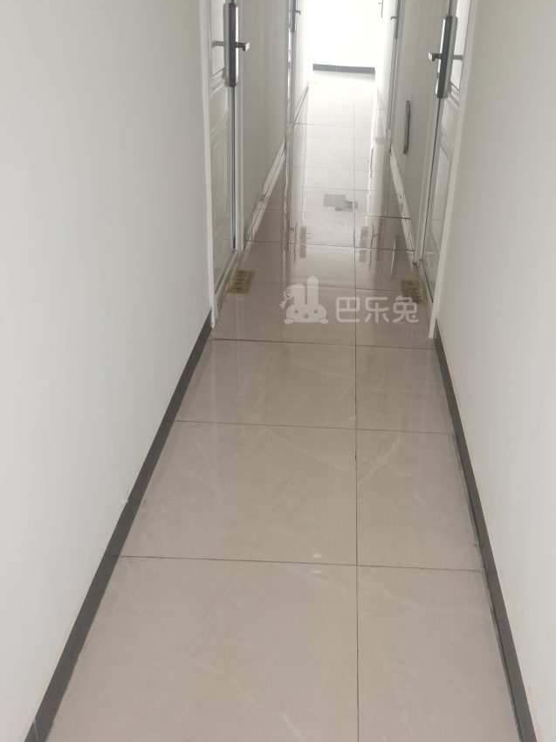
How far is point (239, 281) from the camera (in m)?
3.494
